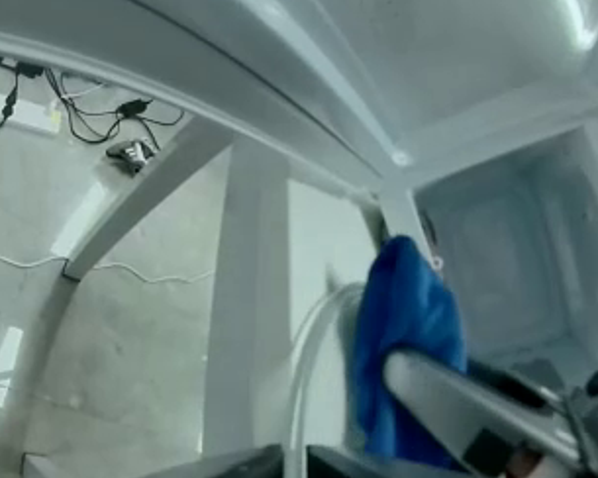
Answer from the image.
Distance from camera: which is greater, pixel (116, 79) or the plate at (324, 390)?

The plate at (324, 390)

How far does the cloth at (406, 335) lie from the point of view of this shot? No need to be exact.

0.14 meters

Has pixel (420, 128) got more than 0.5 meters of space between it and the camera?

Nope

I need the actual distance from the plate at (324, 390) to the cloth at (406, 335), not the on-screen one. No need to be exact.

0.05 meters

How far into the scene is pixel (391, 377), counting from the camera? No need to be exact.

0.13 meters

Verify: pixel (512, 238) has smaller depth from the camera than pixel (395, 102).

Nope

